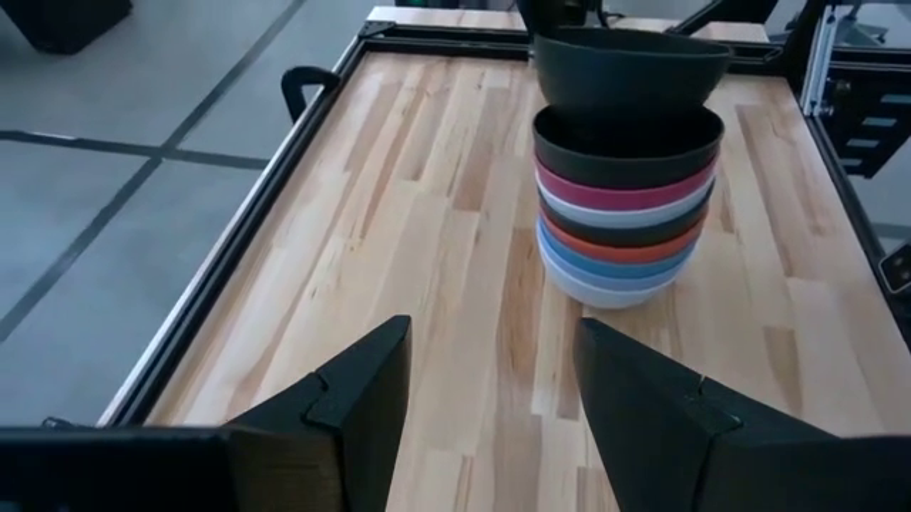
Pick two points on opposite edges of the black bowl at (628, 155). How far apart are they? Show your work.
Real span ~ 13.2 cm
Edges: (535, 148), (718, 148)
Span in pixels = 718 - 535 = 183 px
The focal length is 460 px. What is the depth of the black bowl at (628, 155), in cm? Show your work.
Depth = focal length * real span / span in pixels = 460 * 13.2 / 183 = 33.2 cm
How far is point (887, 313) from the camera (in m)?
0.48
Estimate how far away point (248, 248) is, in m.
0.57
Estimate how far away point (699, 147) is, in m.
0.35
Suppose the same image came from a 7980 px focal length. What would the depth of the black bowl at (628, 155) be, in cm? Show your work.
Depth = focal length * real span / span in pixels = 7980 * 13.2 / 183 = 575.6 cm
